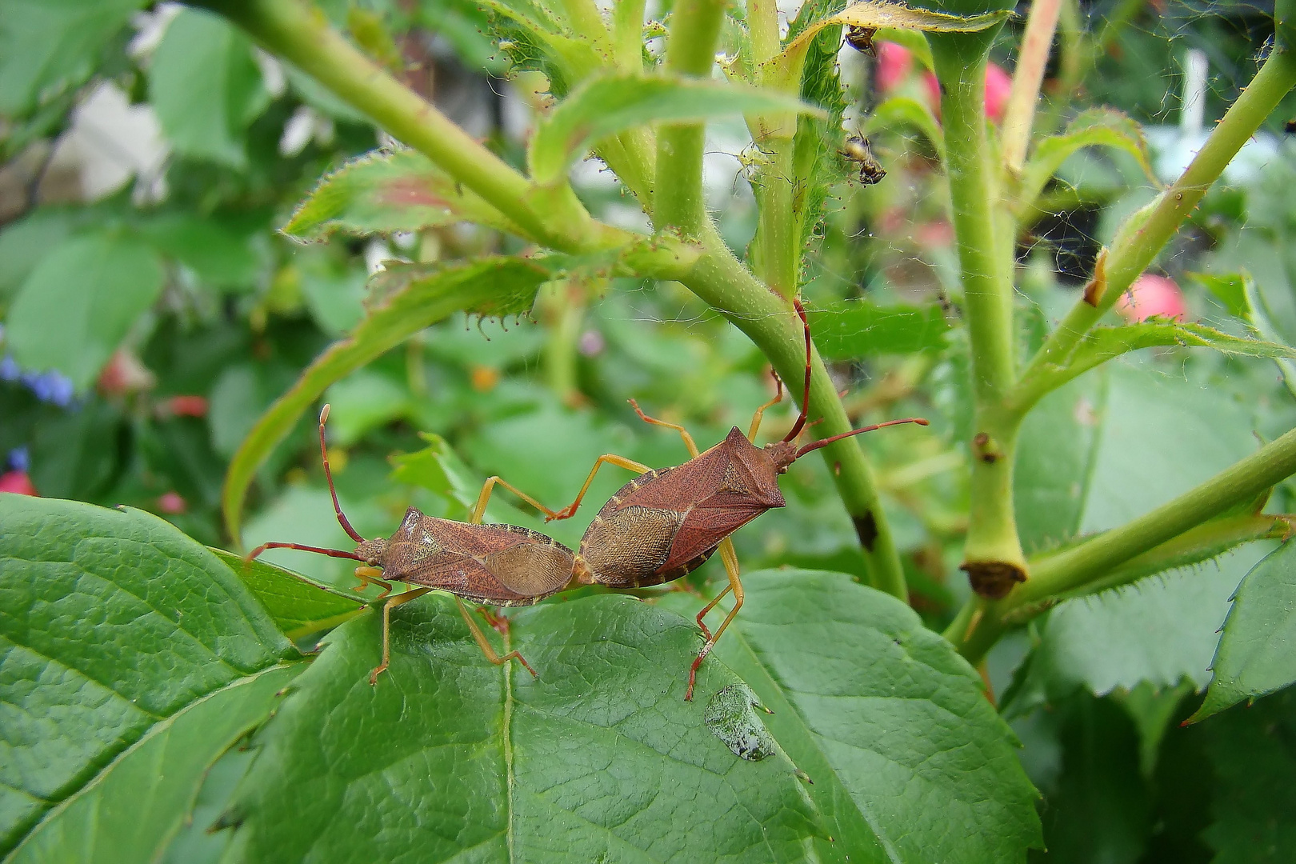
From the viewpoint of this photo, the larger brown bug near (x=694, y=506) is 2.2 in away.
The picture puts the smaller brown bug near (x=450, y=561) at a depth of 2.0 in.
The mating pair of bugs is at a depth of 2.0 in.
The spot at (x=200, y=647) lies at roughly 1.4 in from the camera.
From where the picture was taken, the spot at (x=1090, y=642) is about 1.9 in away.
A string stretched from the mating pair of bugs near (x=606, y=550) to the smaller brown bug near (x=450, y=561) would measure 0.3 in.
